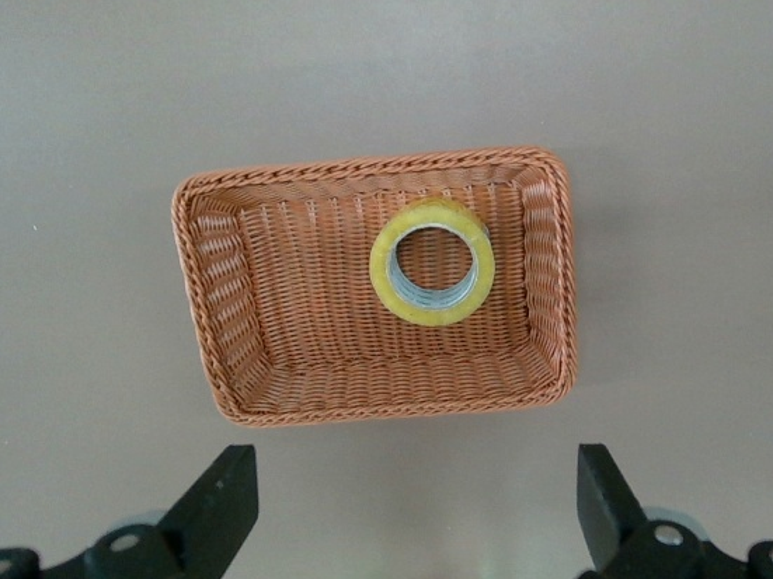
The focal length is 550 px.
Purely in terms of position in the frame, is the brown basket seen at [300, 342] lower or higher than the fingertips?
higher
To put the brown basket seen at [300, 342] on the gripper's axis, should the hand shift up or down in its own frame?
down
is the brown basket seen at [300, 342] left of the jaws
yes
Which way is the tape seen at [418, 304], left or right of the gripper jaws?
left
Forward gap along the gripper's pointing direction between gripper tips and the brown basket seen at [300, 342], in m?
~0.38 m
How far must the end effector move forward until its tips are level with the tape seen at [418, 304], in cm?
~32 cm
